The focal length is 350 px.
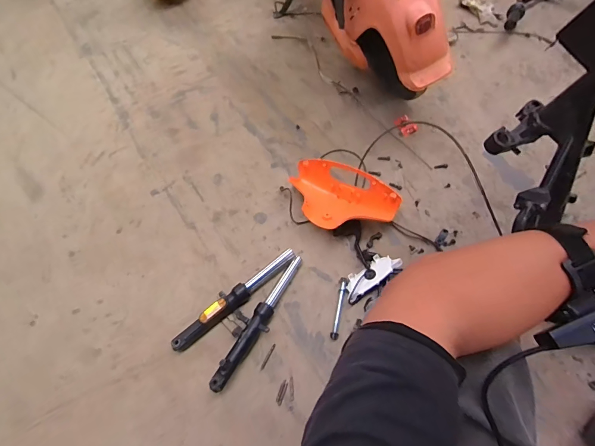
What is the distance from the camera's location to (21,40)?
143.6cm

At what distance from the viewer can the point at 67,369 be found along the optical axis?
81.8 centimetres

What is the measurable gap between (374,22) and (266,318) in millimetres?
742

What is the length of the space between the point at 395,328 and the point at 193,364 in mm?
664

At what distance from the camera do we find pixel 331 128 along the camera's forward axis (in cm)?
110.2

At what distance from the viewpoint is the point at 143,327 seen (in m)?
0.839

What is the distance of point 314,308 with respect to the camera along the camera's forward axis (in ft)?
2.757

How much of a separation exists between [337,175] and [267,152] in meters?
0.238

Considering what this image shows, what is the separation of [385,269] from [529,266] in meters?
0.548

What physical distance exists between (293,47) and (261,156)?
19.45 inches

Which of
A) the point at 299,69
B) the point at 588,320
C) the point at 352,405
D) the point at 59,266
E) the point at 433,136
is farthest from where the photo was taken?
the point at 299,69

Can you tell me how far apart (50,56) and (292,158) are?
107.4 centimetres

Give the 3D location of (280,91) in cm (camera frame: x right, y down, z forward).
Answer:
(-5.8, -44.0, 119.2)

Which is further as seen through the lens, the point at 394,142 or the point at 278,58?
the point at 278,58

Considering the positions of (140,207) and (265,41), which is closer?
(140,207)

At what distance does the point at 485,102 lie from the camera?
3.680ft

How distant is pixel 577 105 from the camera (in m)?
0.600

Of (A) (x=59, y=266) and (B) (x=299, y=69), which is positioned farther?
(B) (x=299, y=69)

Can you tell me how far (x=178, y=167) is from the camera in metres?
1.068

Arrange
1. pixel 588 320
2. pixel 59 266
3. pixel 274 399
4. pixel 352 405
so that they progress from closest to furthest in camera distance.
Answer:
pixel 352 405 < pixel 588 320 < pixel 274 399 < pixel 59 266

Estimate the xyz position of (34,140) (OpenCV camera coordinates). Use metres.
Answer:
(-0.872, -0.271, 1.169)

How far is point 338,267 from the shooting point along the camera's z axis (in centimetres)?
88.3

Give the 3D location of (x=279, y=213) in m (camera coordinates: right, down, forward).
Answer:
(-0.050, -0.025, 0.966)
